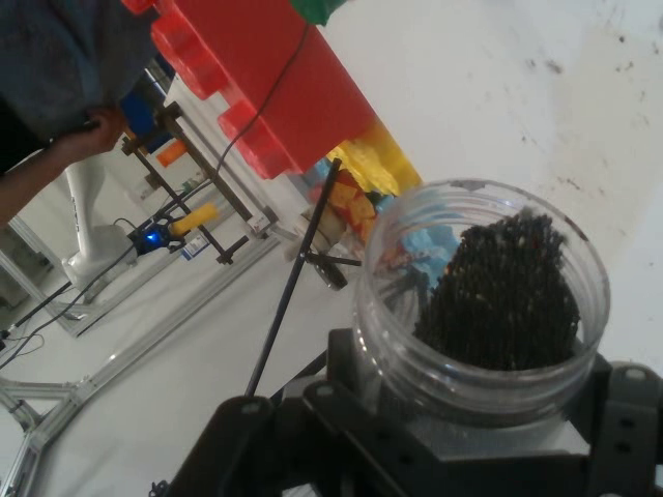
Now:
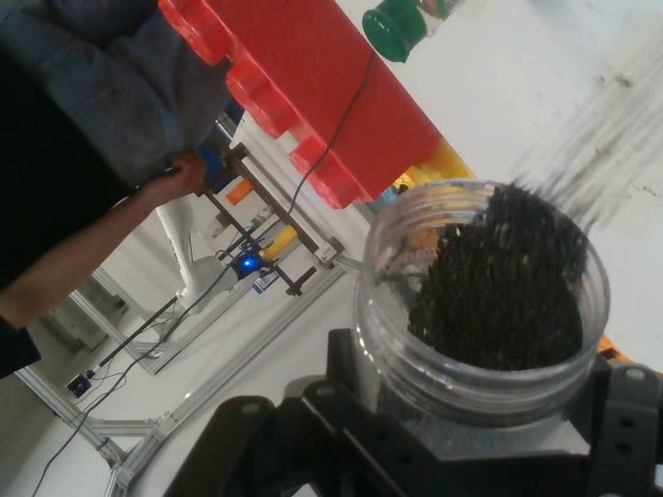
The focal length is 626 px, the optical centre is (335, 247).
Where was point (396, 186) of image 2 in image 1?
[329, 159]
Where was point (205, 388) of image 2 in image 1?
[128, 354]
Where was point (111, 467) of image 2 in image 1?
[24, 430]
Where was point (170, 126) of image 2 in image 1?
[89, 78]
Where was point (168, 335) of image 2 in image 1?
[94, 297]
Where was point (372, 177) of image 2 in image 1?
[303, 149]
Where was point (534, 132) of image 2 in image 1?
[463, 114]
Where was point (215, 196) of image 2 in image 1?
[146, 156]
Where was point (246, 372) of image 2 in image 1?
[171, 339]
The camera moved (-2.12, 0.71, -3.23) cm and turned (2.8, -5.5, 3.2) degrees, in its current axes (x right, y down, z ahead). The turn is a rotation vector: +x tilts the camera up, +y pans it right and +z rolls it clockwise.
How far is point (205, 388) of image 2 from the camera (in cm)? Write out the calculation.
Match in image 1: (128, 354)
Lens distortion: small
Corrected for the turn = (128, 354) rotated by (-2.8, 5.5, -3.2) degrees = (198, 392)
Disparity in x = 198 − 205 = -7 px, too small to triangulate
Depth by eye ≈ 311.6 cm
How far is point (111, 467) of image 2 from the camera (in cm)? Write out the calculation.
Match in image 1: (24, 430)
Lens distortion: small
Corrected for the turn = (24, 430) rotated by (-2.8, 5.5, -3.2) degrees = (103, 471)
Disparity in x = 103 − 111 = -8 px, too small to triangulate
Depth by eye ≈ 303.2 cm
